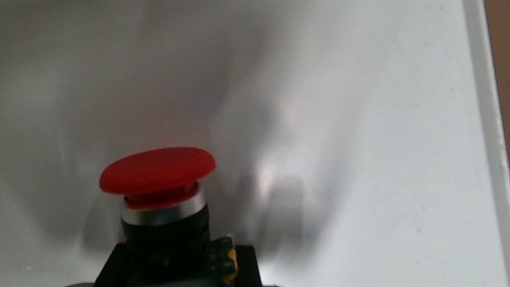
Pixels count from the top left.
Please estimate the real-world length of the red-capped button @ <145, 176>, taking its longest visible dimension. Answer in m.
Answer:
0.039m.
